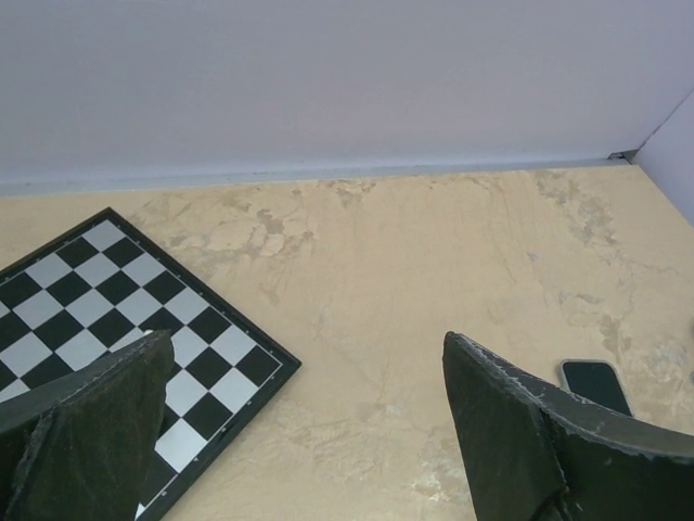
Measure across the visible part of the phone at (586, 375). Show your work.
True size ≈ 8.1 cm
Edge pixels: (560, 363), (624, 393)
Size in the image = √((624 − 560)² + (393 − 363)²) = 71 px
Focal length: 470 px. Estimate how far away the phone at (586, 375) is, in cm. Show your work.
Depth = focal length × true size / size in the image = 470 × 8.1 / 71 = 53.6 cm
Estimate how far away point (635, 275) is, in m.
0.686
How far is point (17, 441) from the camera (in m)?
0.073
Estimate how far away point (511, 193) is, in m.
0.753
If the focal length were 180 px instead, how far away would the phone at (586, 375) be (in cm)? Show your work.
Depth = focal length × true size / size in the image = 180 × 8.1 / 71 = 20.5 cm
